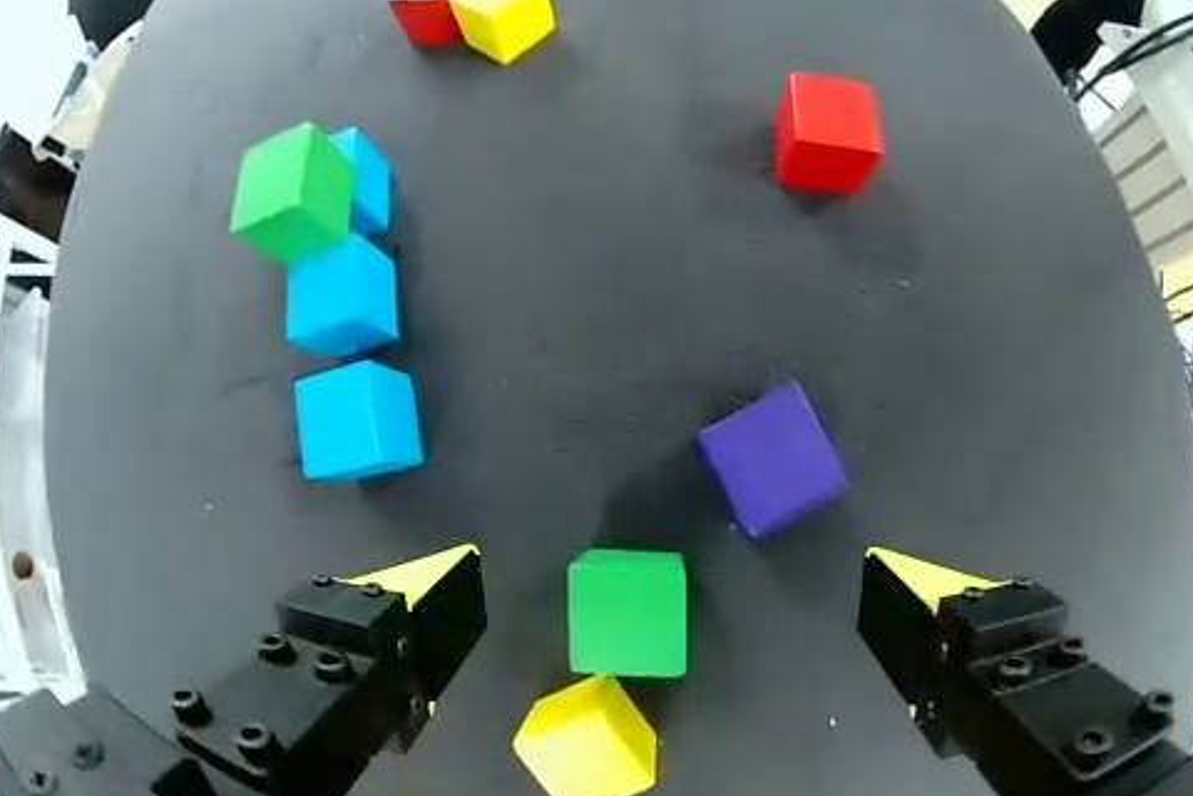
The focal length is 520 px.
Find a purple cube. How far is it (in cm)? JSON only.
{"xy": [776, 463], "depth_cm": 12.9}
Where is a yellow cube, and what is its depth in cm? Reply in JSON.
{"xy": [500, 6], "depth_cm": 16.0}
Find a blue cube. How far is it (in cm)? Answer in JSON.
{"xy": [356, 409], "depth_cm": 13.0}
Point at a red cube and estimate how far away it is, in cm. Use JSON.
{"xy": [831, 140], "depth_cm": 14.8}
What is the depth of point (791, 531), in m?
0.154
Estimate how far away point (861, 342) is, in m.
0.166
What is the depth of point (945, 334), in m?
0.167
